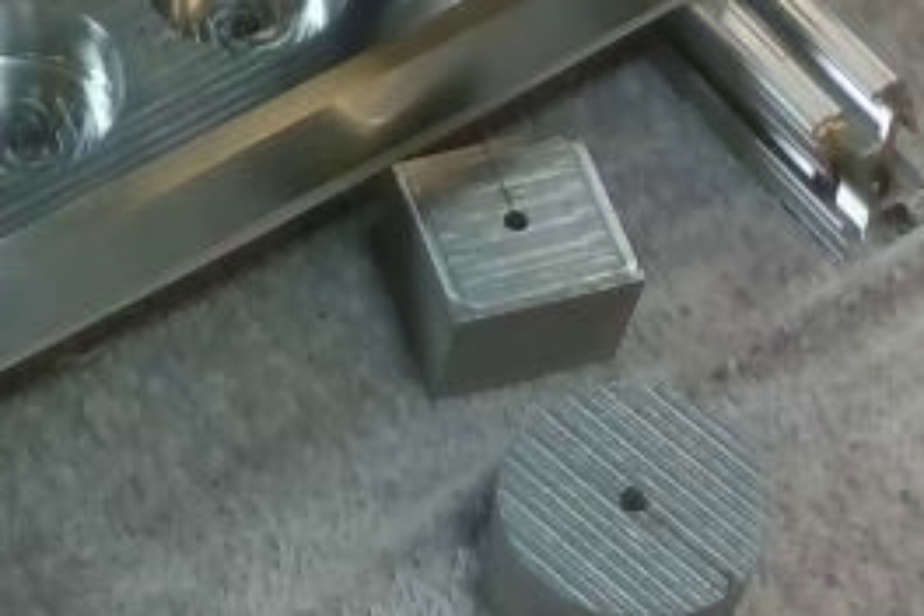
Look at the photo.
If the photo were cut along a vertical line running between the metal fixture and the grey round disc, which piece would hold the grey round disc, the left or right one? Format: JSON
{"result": "right"}
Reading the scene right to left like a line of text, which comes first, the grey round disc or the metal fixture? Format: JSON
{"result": "the grey round disc"}
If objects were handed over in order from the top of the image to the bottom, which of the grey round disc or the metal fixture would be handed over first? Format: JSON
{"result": "the metal fixture"}
